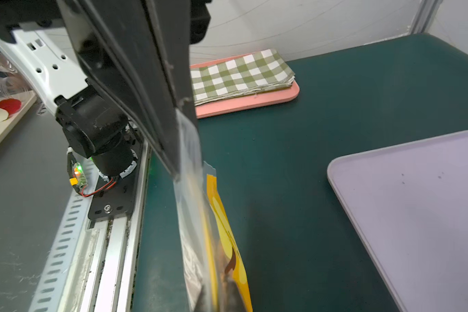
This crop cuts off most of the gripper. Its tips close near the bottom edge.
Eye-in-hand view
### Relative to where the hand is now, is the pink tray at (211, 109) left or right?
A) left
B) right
A) left

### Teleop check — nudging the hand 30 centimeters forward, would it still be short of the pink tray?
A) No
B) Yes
B) Yes

